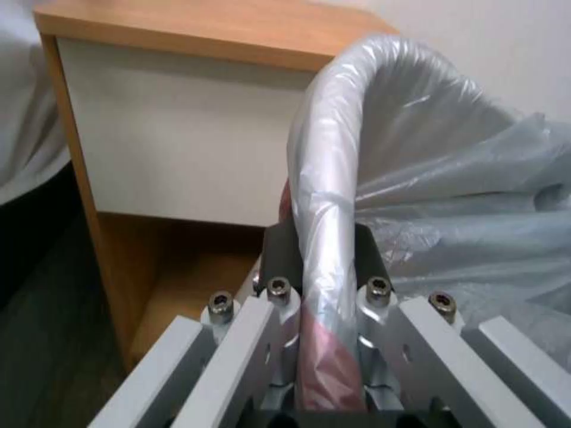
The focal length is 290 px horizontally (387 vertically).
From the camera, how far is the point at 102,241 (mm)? 371
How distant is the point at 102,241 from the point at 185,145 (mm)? 166
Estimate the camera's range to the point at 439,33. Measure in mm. 565
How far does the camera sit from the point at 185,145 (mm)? 307
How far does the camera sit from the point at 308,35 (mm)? 316
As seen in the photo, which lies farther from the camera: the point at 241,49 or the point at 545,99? point at 545,99
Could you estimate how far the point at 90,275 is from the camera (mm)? 567
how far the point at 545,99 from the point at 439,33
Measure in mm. 277
